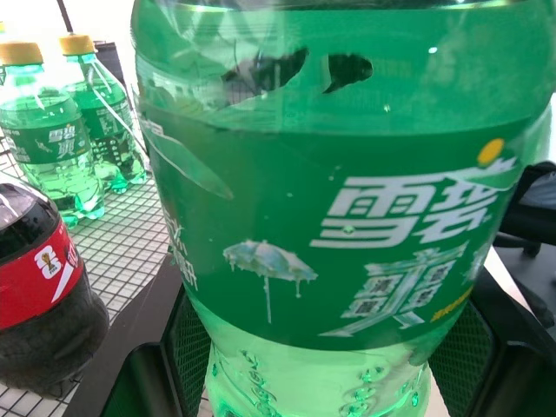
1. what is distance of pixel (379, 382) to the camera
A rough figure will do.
62 mm
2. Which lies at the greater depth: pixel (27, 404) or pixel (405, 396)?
Pixel (27, 404)
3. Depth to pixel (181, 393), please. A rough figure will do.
64 mm
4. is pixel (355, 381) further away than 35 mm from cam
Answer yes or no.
Yes
